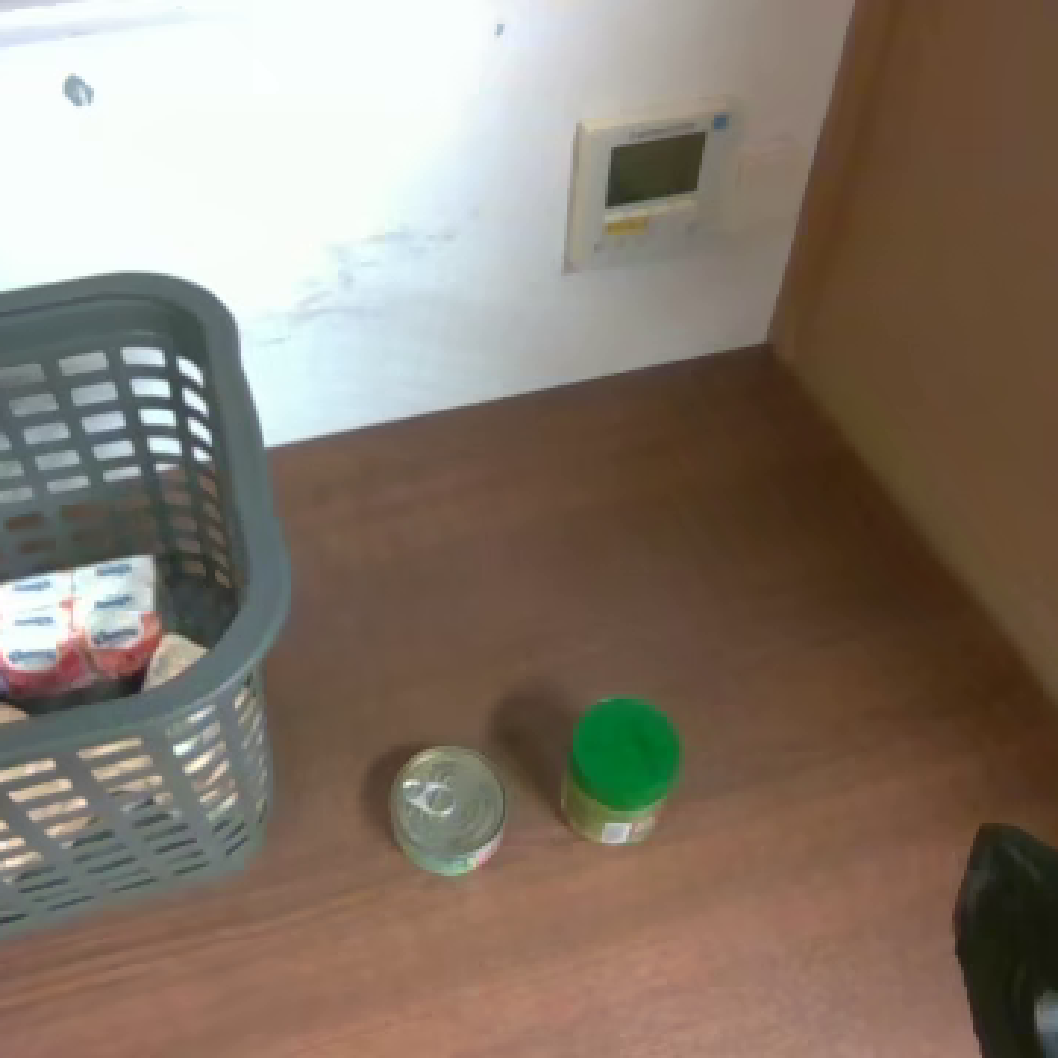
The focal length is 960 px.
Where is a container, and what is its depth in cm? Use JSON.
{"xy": [627, 745], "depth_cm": 57.9}
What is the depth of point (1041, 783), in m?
0.652
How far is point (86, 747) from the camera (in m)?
0.386
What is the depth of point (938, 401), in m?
0.743
